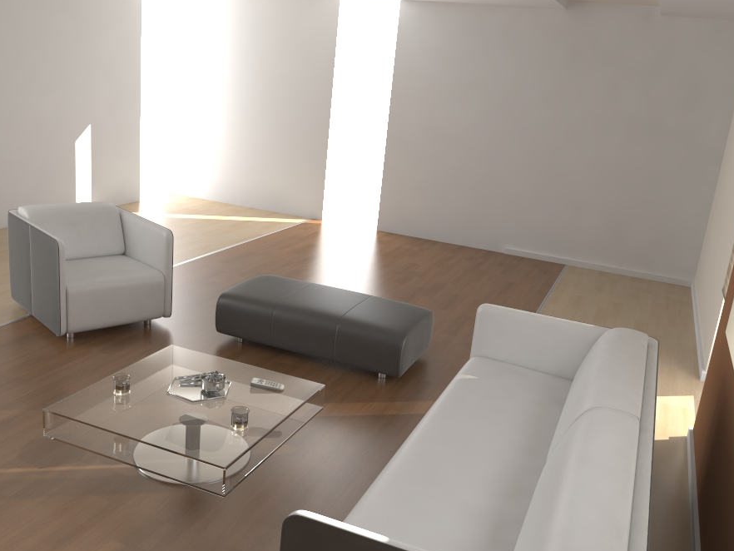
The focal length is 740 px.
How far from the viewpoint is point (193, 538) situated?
2.83 metres

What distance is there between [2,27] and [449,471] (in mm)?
6025

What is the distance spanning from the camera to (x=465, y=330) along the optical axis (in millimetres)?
5492

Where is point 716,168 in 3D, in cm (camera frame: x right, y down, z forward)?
(334, -102, 711)

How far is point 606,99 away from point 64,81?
5.41 m

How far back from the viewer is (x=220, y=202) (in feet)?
30.3

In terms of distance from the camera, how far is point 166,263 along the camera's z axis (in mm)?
4835

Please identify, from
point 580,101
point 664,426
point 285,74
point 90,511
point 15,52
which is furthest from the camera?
point 285,74

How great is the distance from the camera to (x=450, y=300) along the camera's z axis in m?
6.16

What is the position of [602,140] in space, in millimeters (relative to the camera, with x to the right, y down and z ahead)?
(2349, -1351, 7431)

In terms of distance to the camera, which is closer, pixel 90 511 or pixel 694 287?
pixel 90 511

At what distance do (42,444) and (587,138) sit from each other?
5.94m

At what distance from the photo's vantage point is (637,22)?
23.3ft

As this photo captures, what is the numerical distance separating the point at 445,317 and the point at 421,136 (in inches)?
119

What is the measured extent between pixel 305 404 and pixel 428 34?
217 inches

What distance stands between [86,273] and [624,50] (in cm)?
541

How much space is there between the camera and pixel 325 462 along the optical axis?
3474 mm

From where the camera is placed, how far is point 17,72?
22.4 ft

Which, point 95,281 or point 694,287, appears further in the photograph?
point 694,287

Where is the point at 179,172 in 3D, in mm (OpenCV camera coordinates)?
(-2393, -1310, 9385)

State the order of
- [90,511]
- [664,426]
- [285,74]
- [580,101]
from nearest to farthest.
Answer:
[90,511], [664,426], [580,101], [285,74]

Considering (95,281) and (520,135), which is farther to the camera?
(520,135)

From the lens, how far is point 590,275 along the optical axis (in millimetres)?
7480
